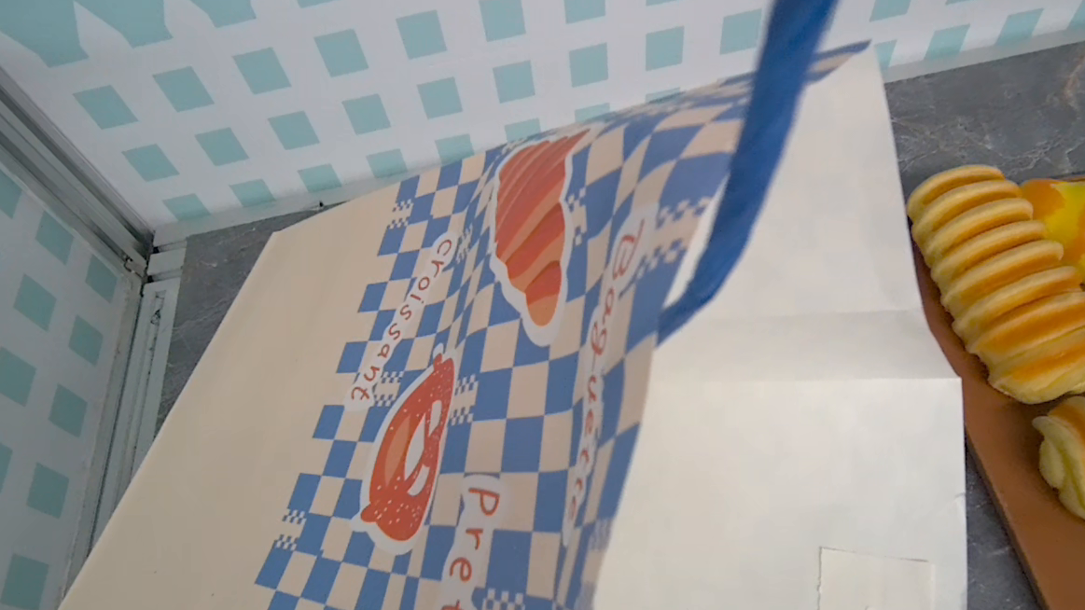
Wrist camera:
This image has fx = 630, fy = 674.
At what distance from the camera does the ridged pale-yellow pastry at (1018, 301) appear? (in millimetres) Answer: Around 353 mm.
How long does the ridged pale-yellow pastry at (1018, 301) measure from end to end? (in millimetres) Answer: It's about 144 mm long.
